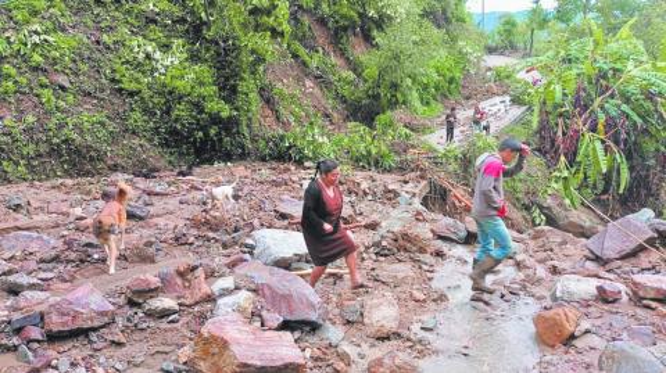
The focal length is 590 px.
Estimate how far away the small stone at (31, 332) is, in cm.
461.1
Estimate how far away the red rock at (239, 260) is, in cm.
637.1
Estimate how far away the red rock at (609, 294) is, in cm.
597.3
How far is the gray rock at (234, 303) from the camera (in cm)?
517.2
